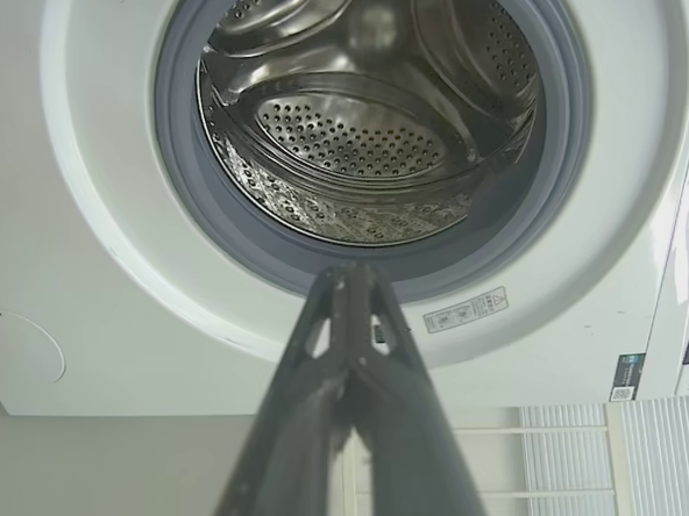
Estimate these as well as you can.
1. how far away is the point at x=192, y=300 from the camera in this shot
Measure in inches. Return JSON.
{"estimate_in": 22.4}
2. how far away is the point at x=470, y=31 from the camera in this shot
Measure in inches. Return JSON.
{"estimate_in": 29.0}
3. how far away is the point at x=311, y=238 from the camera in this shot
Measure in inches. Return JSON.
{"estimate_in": 22.6}
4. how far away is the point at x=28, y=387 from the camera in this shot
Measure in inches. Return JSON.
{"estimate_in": 25.5}
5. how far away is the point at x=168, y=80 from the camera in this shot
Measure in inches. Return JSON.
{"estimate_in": 17.6}
